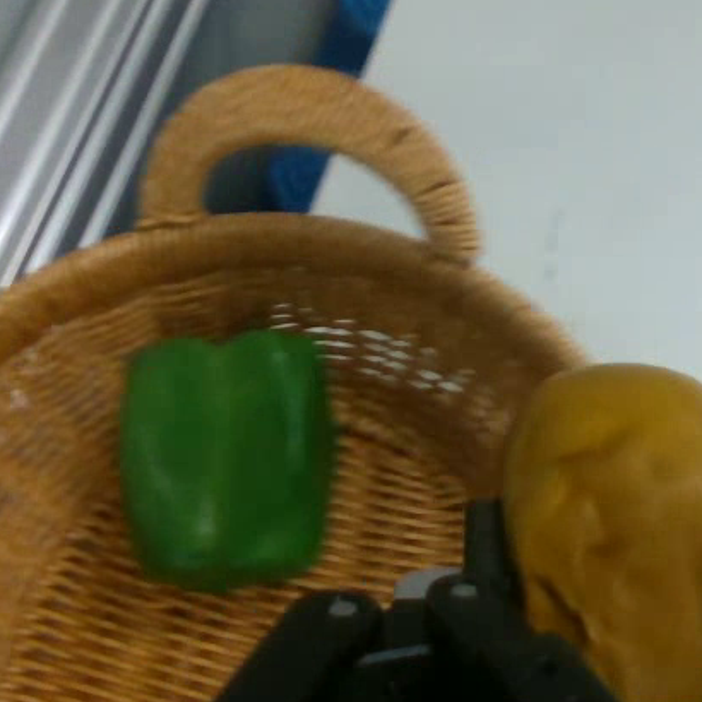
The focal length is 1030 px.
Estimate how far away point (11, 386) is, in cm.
33.9
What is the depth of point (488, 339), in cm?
33.9
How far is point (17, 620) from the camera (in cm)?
35.0
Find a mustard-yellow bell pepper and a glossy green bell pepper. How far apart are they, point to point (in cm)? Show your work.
Mustard-yellow bell pepper: pixel (654, 536), depth: about 14.3 cm
Glossy green bell pepper: pixel (221, 452), depth: about 30.2 cm
Offset across the image: about 9.5 cm
Depth offset = 30.2 - 14.3 = 15.9 cm
Total distance = sqrt(offset across the image^2 + depth offset^2) = sqrt(9.5^2 + 15.9^2) = 18.5 cm
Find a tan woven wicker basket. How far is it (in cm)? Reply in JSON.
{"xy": [4, 642], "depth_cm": 34.7}
